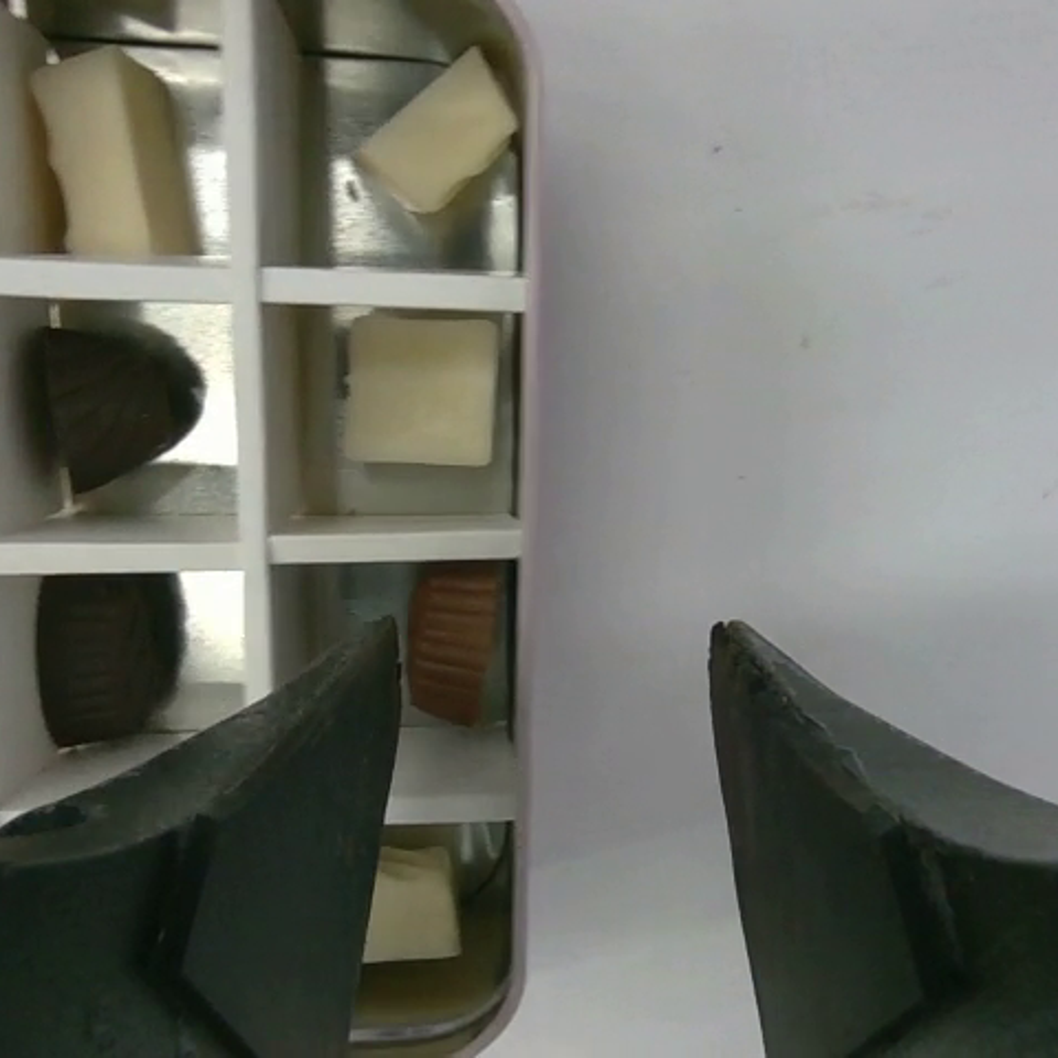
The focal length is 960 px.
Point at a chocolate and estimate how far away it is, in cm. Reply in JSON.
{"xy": [109, 618], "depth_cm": 17.5}
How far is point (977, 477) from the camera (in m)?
0.218
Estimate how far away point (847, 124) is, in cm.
20.0
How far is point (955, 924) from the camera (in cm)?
5.6
